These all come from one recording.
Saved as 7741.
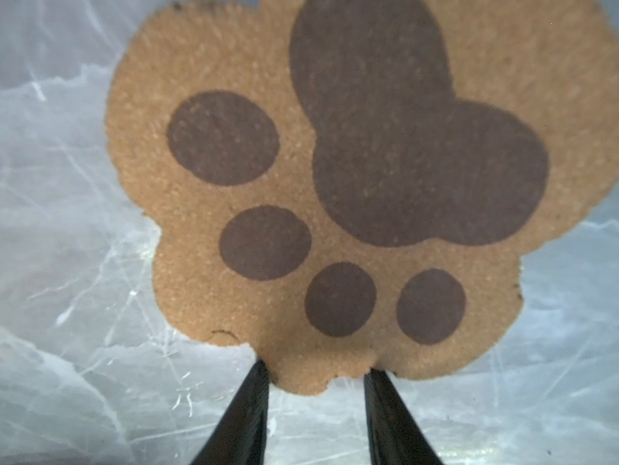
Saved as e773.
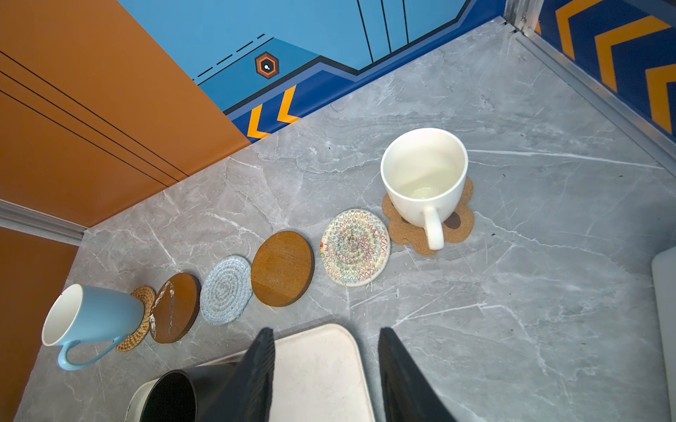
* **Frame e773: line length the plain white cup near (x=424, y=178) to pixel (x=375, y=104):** 0.21m
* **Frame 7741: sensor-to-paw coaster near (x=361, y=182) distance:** 0.06m
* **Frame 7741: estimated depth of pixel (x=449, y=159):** 0.06m
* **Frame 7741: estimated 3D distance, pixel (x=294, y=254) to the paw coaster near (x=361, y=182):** 0.03m
